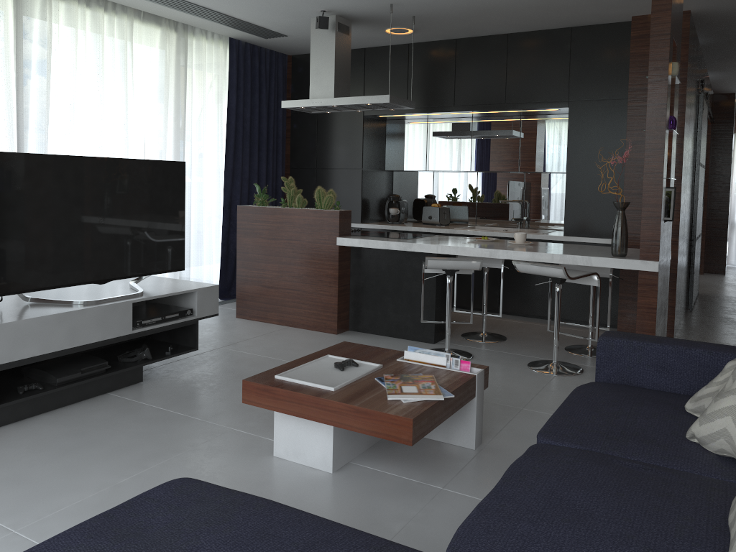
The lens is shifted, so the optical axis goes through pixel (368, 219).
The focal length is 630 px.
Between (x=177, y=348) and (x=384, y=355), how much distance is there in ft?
4.98

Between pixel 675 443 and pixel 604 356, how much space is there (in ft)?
2.48

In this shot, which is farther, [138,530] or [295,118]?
[295,118]

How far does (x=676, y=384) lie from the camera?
2770 mm

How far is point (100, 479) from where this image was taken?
97.8 inches

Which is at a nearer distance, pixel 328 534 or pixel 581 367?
pixel 328 534

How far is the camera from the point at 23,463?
261cm

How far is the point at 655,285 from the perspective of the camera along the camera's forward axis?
376cm

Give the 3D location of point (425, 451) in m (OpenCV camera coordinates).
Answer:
(0.26, 1.03, 2.81)

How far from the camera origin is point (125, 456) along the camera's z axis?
106 inches

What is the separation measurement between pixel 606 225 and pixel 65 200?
4.12 metres

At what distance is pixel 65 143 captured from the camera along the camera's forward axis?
4.79 m

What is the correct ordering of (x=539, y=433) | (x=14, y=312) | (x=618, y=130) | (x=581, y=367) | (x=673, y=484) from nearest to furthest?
(x=673, y=484) < (x=539, y=433) < (x=14, y=312) < (x=581, y=367) < (x=618, y=130)

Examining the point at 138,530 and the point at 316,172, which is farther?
the point at 316,172

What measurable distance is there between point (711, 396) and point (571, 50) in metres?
3.78

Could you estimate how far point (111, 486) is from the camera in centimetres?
242

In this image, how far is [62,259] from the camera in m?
3.36

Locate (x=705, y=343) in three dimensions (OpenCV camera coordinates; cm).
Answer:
(149, 55, 280)

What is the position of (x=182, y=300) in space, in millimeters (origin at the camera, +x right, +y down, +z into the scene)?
(-1169, 513, 3996)

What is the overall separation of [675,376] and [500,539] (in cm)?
157

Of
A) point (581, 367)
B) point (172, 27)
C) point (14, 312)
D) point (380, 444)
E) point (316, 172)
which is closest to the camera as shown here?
point (380, 444)

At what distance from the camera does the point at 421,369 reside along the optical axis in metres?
2.89

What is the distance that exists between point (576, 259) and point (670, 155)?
0.94 metres
